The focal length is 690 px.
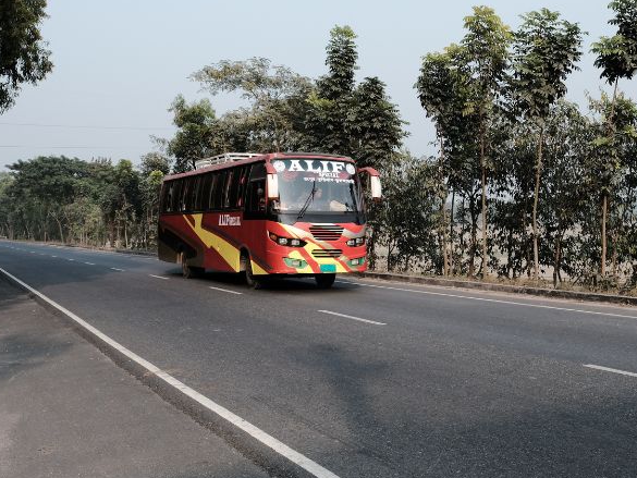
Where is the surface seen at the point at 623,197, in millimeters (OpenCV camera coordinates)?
(7497, -1023, 16459)

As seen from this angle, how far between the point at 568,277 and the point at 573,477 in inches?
609

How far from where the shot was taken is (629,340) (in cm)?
918

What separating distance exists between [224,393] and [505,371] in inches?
117

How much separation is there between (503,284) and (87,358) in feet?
36.6

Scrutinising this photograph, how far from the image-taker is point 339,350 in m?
8.98

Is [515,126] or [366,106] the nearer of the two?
[515,126]

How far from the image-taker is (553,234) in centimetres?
1877

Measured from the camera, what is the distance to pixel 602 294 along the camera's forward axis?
1442 centimetres

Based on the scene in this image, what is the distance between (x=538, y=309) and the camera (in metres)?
12.9

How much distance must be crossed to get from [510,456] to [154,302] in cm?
1155

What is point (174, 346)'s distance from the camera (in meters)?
9.68

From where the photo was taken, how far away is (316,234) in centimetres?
1637

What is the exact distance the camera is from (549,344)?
29.3ft

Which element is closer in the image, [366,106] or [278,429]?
[278,429]

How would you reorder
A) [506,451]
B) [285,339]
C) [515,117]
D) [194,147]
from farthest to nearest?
[194,147] → [515,117] → [285,339] → [506,451]

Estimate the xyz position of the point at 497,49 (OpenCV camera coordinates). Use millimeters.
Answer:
(4854, -5154, 18509)

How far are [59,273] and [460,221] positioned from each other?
561 inches

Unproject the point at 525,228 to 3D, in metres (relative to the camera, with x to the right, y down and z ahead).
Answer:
(6.01, -0.32, 19.66)

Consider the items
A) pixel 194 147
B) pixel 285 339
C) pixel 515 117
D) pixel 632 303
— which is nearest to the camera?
pixel 285 339

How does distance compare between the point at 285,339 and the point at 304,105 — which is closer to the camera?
the point at 285,339

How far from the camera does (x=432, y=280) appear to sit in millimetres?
19942

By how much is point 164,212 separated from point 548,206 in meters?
13.1
